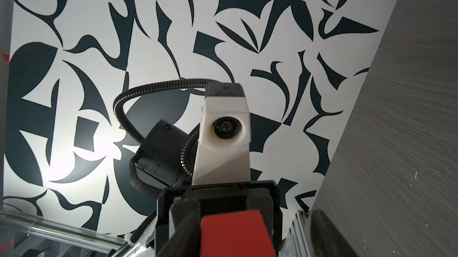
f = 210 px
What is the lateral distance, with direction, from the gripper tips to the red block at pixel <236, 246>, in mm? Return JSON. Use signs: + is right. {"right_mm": -8}
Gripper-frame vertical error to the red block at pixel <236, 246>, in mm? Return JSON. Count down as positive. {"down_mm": 2}
